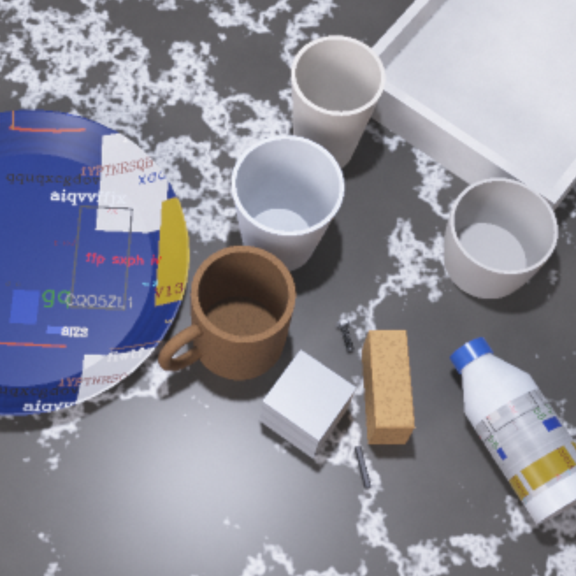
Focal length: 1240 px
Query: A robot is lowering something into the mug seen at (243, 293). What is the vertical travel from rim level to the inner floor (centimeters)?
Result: 8 centimeters
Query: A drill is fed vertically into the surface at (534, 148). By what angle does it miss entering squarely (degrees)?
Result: 0°
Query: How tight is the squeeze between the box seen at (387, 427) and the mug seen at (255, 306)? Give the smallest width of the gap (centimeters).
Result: 6 centimeters
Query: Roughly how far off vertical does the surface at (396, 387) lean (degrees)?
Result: 90°
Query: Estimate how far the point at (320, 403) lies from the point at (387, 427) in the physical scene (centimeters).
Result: 5 centimeters
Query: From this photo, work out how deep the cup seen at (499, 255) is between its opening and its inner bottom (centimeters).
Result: 6 centimeters
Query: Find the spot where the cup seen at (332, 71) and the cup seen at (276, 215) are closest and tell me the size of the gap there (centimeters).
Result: 2 centimeters
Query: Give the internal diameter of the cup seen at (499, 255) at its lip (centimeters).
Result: 8 centimeters
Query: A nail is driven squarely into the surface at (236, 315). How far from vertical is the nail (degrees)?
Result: 0°
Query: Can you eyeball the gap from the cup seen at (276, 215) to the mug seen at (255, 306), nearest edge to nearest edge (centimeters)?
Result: 1 centimeter
